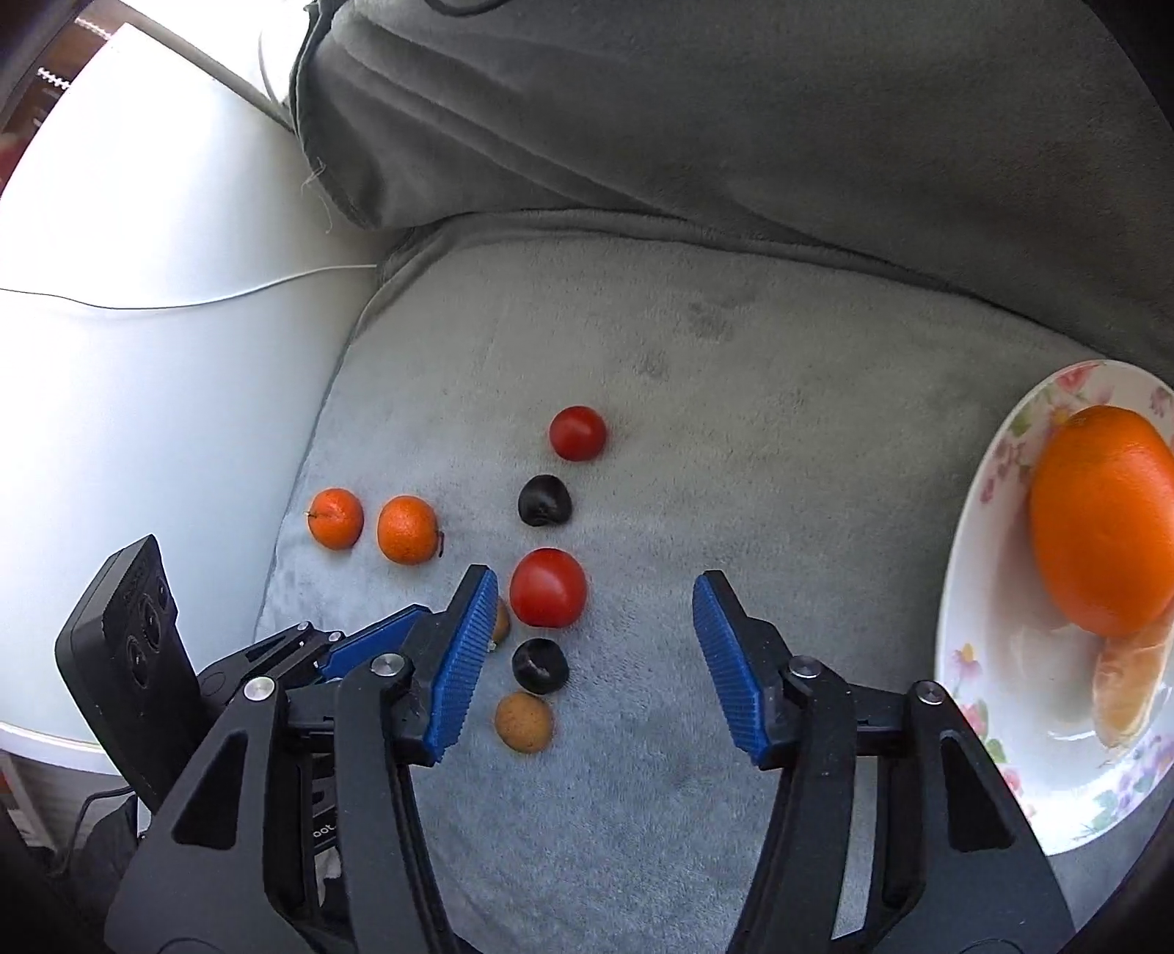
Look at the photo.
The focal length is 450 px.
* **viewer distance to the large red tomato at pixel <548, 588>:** 7in
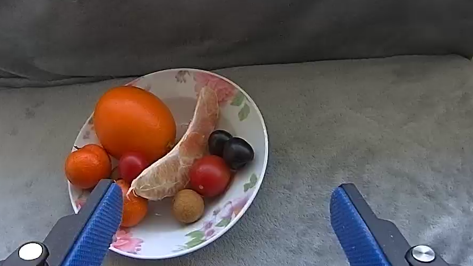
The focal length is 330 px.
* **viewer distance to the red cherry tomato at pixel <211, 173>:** 10in
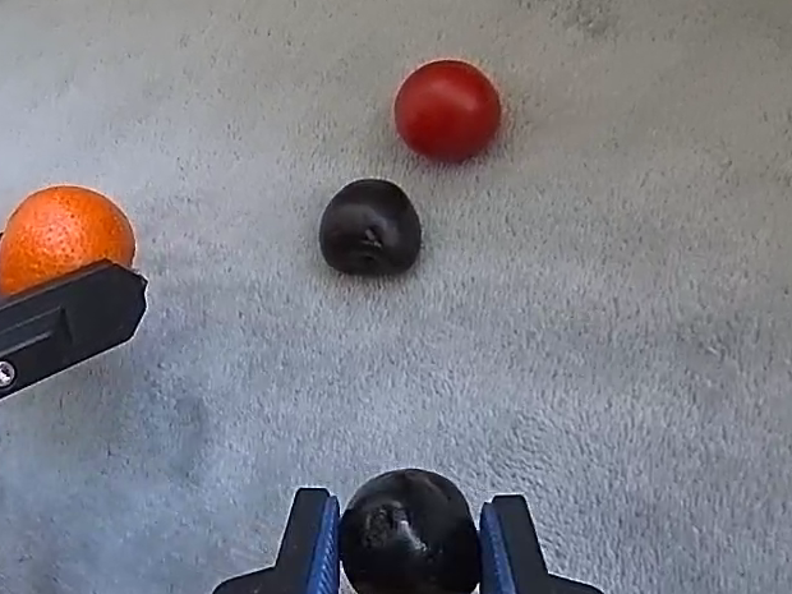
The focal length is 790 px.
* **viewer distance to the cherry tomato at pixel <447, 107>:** 7in
